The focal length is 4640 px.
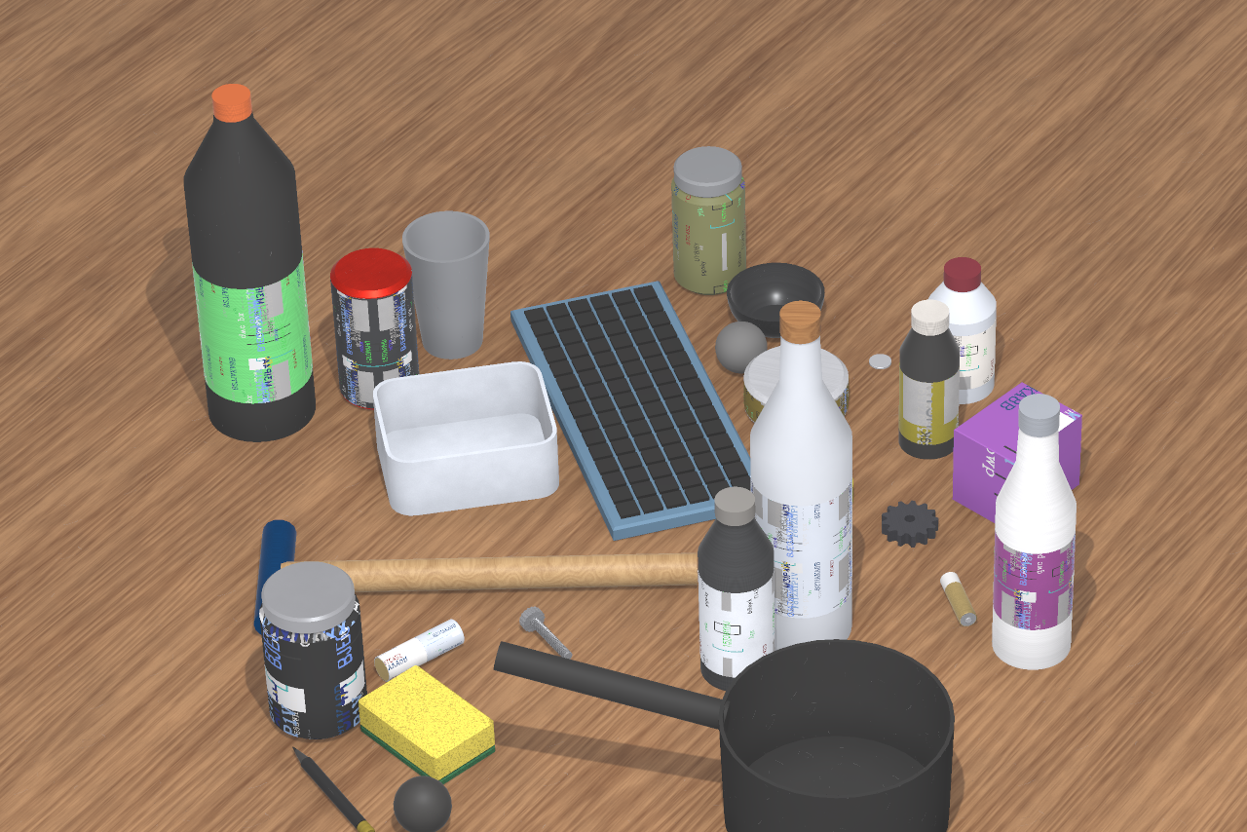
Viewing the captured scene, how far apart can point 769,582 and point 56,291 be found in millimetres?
788

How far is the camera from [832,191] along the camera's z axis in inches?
157.89

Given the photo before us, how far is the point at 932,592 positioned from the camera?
141.41 inches

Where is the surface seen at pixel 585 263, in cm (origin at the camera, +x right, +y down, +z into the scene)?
(-3.3, -12.9, 393.9)

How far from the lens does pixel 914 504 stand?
3.659 metres

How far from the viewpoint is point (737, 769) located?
130.46 inches

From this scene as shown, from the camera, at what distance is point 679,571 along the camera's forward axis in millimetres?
3590

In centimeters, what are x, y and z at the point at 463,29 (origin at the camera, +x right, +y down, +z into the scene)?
(-14.6, -35.1, 422.4)

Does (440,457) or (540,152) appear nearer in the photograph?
(440,457)

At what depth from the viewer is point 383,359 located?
3.754m

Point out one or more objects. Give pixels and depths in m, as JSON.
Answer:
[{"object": "battery", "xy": [958, 599], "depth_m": 3.564}, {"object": "bottle", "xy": [805, 488], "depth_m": 3.433}]

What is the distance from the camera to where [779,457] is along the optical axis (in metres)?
3.423

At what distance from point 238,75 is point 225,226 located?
22.49 inches

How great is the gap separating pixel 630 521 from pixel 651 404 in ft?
0.475

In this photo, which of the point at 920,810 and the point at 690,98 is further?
the point at 690,98

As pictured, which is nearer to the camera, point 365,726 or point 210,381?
point 365,726

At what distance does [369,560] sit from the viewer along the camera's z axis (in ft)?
11.825

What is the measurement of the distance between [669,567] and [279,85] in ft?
2.578
